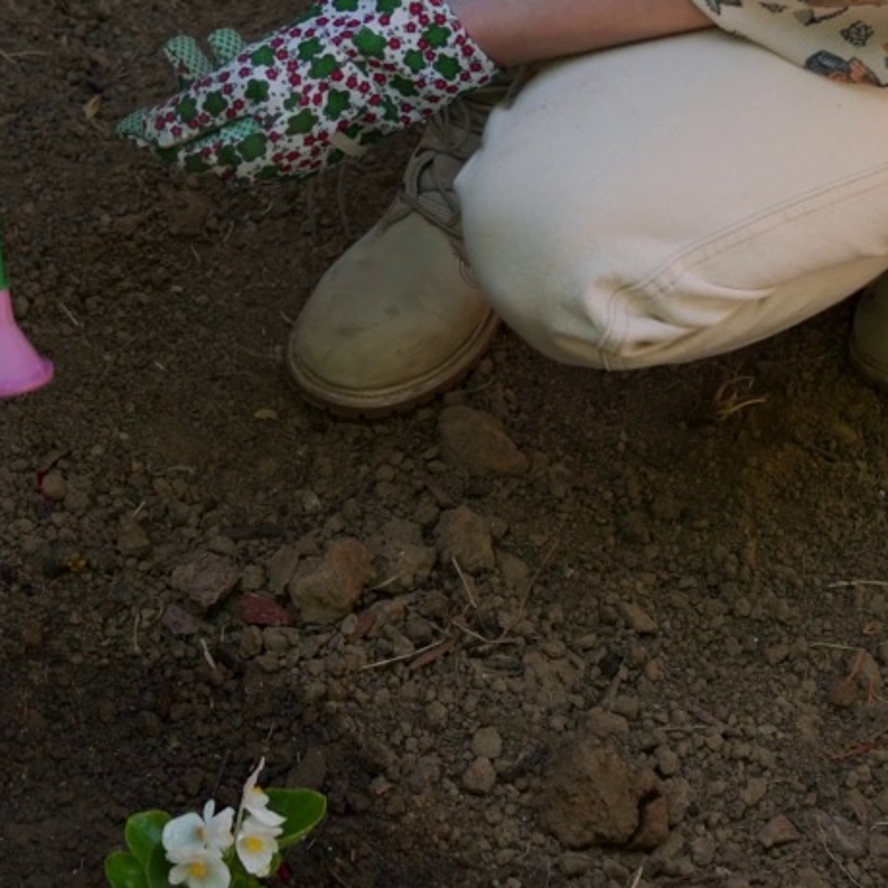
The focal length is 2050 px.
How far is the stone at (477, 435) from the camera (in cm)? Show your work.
Edge pixels: (438, 416), (526, 470)
Actual span ≈ 10.4 cm
Span in pixels = sqrt((526 - 438)^2 + (470 - 416)^2) = 103 px
Distance from the camera = focal length * actual span / span in pixels = 2050 * 10.4 / 103 = 207.0 cm
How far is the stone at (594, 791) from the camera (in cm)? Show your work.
Edge pixels: (536, 805), (666, 805)
Actual span ≈ 11.4 cm
Span in pixels = 666 - 536 = 130 px
Distance from the camera = focal length * actual span / span in pixels = 2050 * 11.4 / 130 = 179.8 cm
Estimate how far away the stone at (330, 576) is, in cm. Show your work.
Edge pixels: (293, 610), (372, 553)
Actual span ≈ 9.1 cm
Span in pixels = sqrt((372 - 293)^2 + (610 - 553)^2) = 97 px
Distance from the camera = focal length * actual span / span in pixels = 2050 * 9.1 / 97 = 192.3 cm
